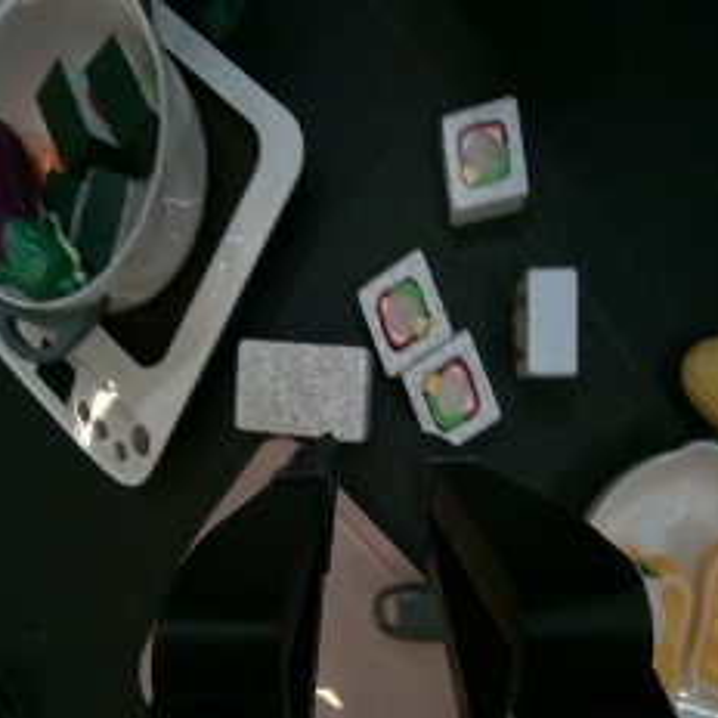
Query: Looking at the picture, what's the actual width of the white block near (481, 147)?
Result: 0.039 m
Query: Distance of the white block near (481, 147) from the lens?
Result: 0.241 m
